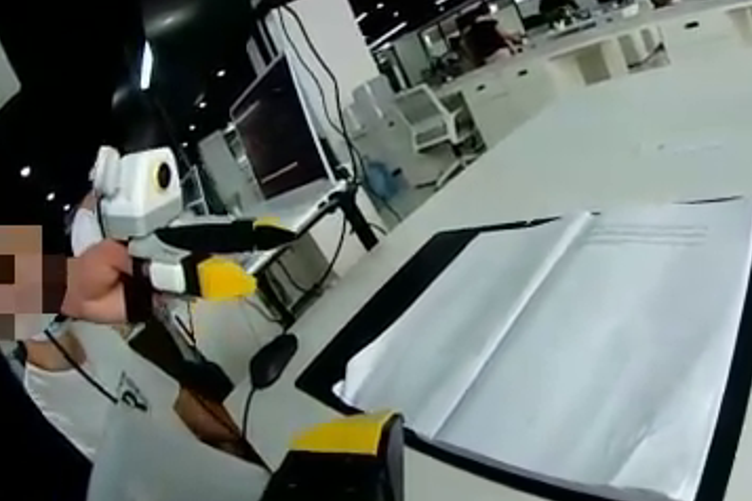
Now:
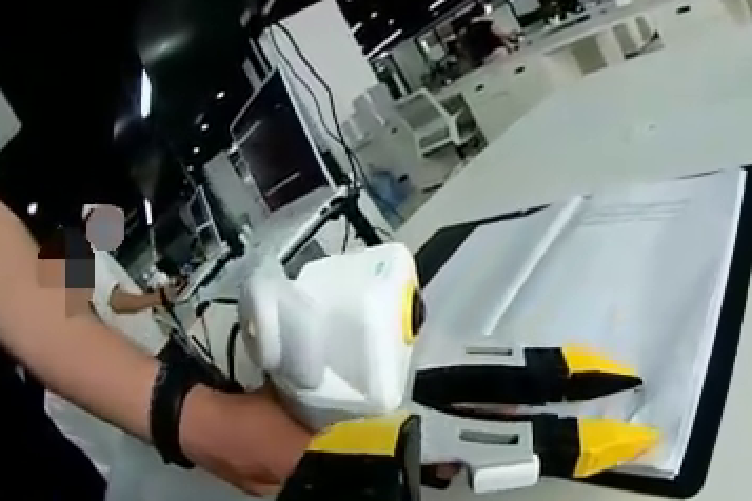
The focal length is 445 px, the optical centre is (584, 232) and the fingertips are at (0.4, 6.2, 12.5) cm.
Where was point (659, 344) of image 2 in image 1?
[671, 371]
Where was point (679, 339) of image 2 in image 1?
[692, 369]
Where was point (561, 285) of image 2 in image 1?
[570, 303]
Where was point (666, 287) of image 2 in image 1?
[679, 313]
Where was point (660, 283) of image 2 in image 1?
[672, 309]
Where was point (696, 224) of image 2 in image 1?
[710, 251]
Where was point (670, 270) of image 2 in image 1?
[683, 296]
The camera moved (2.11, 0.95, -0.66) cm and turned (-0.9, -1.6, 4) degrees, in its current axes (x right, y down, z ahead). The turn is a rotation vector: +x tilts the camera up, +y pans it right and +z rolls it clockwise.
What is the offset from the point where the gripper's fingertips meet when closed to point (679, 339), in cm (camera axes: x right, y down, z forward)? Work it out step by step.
Match in image 1: (692, 369)
Lens distortion: too large to triangulate
Depth ≈ 26.1 cm
Right of the camera ≈ 5.7 cm
Down from the camera ≈ 6.6 cm
From the fingertips = (right, down, depth) − fingertips = (5.7, 6.6, 26.1) − (0.4, 6.2, 12.5) = (5.3, 0.4, 13.6) cm
Between the fingers? no
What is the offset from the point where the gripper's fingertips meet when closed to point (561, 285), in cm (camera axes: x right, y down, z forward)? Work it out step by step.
Match in image 1: (570, 303)
Lens distortion: small
With the camera's turn undone = (570, 303) rotated by (0.9, 1.6, -4) degrees = (587, 296)
Shift in x = 587 − 561 = 26 px
Pixels from centre = 587 − 584 = 3 px
Depth = (focal length × move right − pixels from centre × move ahead) ÷ shift = (445 × 2.11 − 3 × (-0.66)) ÷ 26 = (938.95 − (-1.98)) ÷ 26 = 940.93 ÷ 26 = 36.2 cm
Right of the camera = (x − centre x) × depth ÷ focal length = (561 − 584) × 36.2 ÷ 445 = -1.9 cm
Down from the camera = (y − centre y) × depth ÷ focal length = (285 − 232) × 36.2 ÷ 445 = 4.3 cm
From the fingertips = (right, down, depth) − fingertips = (-1.9, 4.3, 36.2) − (0.4, 6.2, 12.5) = (-2.3, -1.9, 23.7) cm
Between the fingers? no
